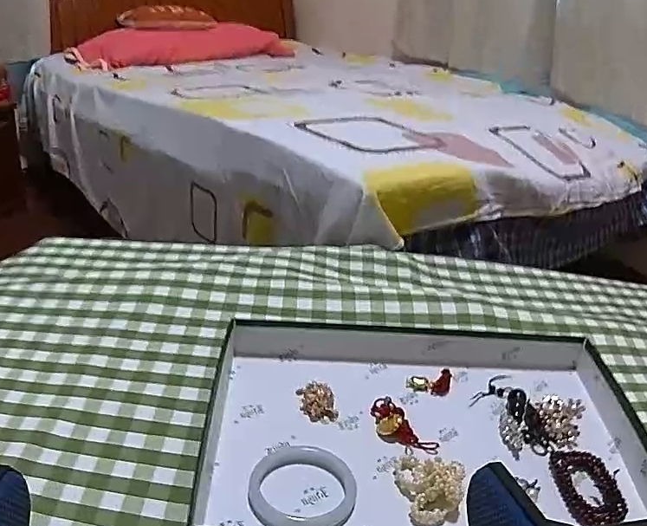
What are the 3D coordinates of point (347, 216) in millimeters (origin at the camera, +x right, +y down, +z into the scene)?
(33, -62, 708)

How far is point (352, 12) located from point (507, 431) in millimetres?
2587

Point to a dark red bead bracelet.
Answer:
(588, 487)

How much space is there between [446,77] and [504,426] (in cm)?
184.0

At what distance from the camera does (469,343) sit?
453 millimetres

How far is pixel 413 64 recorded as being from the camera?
2.274 m

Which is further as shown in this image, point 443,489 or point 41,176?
point 41,176

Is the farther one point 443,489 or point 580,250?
point 580,250

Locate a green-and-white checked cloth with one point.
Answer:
(112,387)

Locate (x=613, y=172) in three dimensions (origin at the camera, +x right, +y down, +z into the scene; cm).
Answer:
(77.0, -25.4, 125.0)

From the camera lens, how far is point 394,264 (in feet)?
2.116

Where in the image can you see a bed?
[337, 153]

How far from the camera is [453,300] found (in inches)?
21.22

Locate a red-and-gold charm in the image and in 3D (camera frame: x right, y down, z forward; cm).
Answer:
(393,424), at (5.3, 11.6, 37.6)

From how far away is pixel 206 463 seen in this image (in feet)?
1.018

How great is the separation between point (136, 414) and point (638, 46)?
181.7cm

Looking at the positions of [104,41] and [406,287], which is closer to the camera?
[406,287]

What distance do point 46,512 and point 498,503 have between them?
0.982 feet

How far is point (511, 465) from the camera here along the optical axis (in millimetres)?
355

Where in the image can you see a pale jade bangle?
[302,489]

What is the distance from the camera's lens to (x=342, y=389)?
419mm

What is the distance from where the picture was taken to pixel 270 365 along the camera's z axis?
1.436 ft
